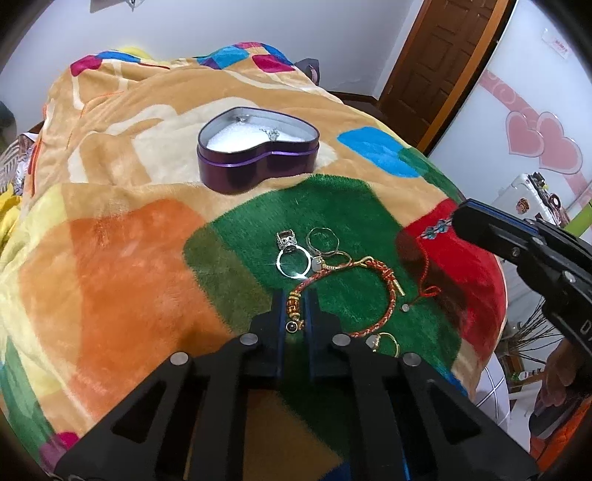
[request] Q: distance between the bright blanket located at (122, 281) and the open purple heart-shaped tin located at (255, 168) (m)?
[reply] 0.116
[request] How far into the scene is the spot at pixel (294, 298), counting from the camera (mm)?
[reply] 125
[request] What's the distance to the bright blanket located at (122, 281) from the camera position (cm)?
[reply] 8.3
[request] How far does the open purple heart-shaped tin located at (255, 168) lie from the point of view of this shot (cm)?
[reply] 15.8
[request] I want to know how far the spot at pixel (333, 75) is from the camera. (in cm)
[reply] 151.0
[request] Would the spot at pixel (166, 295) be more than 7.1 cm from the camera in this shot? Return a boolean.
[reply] true
